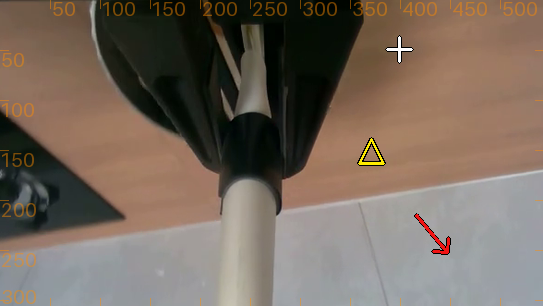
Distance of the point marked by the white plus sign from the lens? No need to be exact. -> 15 in
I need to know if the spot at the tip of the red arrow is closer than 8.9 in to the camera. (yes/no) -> No
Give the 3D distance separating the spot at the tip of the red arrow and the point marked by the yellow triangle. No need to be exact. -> 10 in
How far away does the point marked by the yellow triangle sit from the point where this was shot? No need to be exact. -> 21 in
